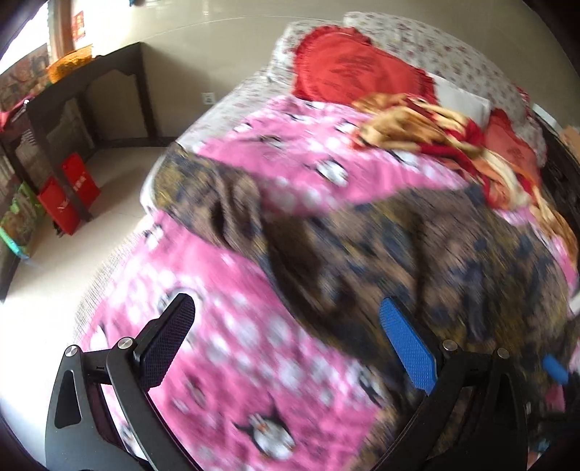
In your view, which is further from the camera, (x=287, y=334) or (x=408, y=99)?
(x=408, y=99)

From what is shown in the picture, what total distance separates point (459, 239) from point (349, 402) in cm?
19.5

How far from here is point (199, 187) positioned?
20.6 cm

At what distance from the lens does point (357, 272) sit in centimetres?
17.0

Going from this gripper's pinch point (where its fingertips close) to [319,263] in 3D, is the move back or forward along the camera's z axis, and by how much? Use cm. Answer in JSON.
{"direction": "forward", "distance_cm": 4.7}

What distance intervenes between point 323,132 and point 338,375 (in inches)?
13.28

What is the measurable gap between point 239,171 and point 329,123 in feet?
0.775

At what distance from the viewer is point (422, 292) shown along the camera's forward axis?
0.176 m

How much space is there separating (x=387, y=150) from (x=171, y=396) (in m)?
0.353

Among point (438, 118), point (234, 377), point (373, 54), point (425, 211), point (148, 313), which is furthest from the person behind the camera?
point (373, 54)

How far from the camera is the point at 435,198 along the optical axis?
0.637ft

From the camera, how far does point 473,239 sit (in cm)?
18.5

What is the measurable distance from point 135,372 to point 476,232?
0.308 meters

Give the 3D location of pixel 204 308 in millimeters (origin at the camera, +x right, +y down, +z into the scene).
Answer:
(-66, 58, 165)

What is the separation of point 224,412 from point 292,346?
0.078 meters

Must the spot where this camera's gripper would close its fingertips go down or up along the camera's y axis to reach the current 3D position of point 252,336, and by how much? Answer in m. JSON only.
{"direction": "down", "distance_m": 0.042}

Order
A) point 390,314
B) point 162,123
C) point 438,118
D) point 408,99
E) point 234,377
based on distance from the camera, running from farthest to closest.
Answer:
1. point 162,123
2. point 408,99
3. point 438,118
4. point 234,377
5. point 390,314

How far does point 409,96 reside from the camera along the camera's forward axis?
35.0 cm

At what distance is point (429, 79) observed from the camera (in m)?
0.453

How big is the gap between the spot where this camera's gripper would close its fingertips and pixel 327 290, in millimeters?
46

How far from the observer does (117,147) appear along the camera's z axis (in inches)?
52.05

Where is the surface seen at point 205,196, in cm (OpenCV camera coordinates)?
(-7.6, -3.8, 19.8)

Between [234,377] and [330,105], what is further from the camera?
[330,105]

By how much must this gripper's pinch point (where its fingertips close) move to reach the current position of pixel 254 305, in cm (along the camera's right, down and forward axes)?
(-2.5, 2.0, 4.0)

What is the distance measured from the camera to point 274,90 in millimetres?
587

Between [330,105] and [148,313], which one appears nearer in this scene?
[148,313]

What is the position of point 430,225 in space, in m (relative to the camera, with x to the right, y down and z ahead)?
(0.145, -0.012, 0.192)
